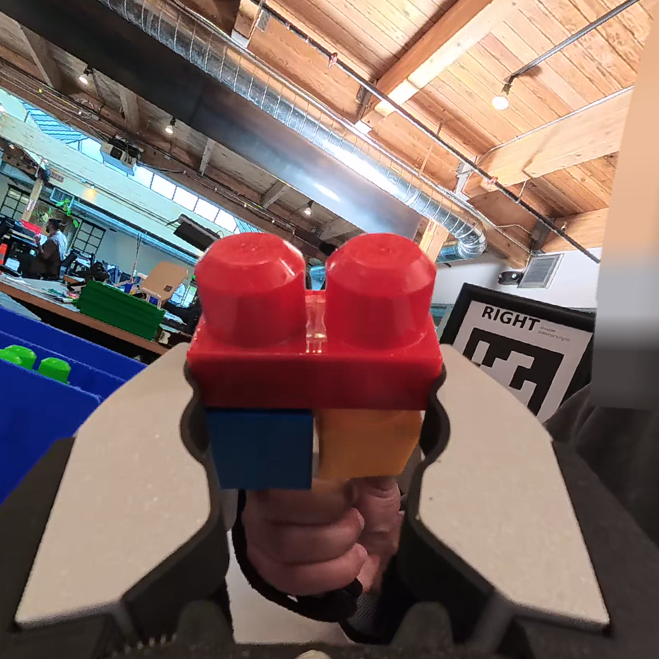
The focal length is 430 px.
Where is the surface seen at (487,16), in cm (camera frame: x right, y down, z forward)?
(87.2, -170.6, 268.5)

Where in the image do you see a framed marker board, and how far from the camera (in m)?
(522, 354), 0.710 m

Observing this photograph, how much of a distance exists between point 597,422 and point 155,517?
415mm

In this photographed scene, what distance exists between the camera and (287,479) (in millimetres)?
131

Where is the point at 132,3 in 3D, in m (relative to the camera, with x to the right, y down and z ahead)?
(-1.399, -2.236, 3.320)

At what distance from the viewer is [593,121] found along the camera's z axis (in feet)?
11.334

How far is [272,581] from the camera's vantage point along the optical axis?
198 mm

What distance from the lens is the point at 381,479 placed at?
0.215 metres

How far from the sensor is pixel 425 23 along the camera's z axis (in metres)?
3.408

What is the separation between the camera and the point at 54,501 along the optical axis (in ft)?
0.232

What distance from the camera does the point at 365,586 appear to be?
0.732ft

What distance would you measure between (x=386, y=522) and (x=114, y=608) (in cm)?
19.7

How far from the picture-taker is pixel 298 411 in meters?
0.118
